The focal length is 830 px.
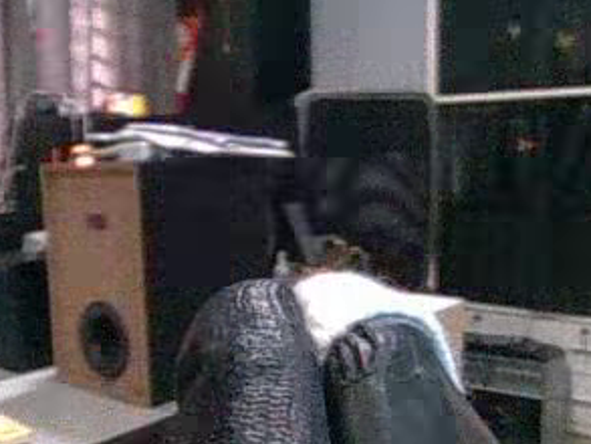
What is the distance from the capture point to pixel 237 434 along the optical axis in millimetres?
65

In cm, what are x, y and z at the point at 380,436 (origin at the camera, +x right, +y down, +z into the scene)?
(0.7, 1.8, 6.8)

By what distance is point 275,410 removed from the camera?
6.8 centimetres

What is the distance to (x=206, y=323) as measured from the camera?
85 millimetres

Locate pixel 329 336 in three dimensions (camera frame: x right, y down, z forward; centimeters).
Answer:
(0.3, 1.2, 8.5)

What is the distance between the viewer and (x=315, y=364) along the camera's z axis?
0.263 feet

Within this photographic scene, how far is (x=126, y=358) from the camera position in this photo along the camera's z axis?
1128 mm

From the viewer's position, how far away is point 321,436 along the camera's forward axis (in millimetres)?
69

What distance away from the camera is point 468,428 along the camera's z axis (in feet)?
0.228

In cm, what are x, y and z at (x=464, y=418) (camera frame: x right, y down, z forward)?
(1.4, 1.7, 7.1)

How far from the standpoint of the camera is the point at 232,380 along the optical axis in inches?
2.83

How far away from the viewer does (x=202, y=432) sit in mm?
67
